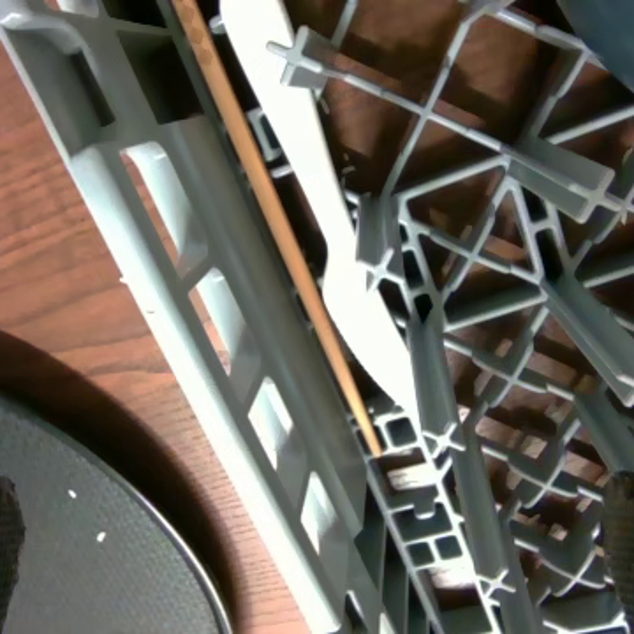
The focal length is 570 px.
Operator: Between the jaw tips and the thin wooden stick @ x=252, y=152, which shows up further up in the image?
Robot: The thin wooden stick @ x=252, y=152
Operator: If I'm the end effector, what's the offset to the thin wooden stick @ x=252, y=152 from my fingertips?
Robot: Left by 2 cm, then up by 4 cm, then forward by 14 cm
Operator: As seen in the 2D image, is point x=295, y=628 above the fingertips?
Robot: No
